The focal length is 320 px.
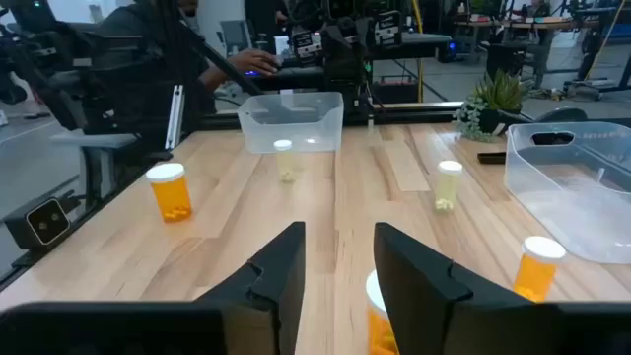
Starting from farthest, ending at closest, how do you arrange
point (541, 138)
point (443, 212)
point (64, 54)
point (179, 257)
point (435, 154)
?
point (64, 54) > point (435, 154) > point (541, 138) > point (443, 212) > point (179, 257)

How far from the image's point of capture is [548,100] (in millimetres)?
3924

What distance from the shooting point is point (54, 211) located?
1.255ft

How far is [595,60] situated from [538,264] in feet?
18.13

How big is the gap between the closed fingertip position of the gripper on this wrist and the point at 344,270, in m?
0.23

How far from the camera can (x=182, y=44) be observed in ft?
2.21

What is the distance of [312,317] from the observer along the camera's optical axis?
275 millimetres

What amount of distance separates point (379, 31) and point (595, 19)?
5.03 m

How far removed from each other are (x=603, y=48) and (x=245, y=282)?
598.2 centimetres

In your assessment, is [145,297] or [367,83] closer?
[145,297]

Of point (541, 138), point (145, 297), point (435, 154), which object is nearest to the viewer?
point (145, 297)

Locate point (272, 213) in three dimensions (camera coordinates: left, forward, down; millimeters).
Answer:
(54, 420, 44)

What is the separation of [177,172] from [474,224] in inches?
14.29

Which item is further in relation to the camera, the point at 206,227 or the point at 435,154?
the point at 435,154

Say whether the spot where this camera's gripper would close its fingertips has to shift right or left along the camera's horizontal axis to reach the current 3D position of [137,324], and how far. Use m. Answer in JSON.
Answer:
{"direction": "left", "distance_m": 0.030}

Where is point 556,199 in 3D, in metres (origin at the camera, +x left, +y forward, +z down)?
(-0.276, 0.361, 0.023)

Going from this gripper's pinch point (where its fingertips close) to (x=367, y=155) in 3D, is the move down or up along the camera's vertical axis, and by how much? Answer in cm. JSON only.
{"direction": "up", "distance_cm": 6.2}

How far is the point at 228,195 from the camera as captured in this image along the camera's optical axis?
46.7 centimetres

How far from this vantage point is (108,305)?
0.114 ft

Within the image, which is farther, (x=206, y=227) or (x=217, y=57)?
(x=217, y=57)

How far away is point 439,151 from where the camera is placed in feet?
1.88

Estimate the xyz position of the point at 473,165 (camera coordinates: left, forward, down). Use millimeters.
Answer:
(-258, 516, -24)

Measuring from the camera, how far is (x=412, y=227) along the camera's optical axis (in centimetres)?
37.9

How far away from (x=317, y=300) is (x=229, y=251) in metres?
0.12

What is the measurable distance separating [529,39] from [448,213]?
5.51 metres

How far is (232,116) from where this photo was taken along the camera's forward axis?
779 millimetres

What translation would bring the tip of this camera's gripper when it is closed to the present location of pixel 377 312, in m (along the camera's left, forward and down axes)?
(-0.030, 0.094, 0.066)
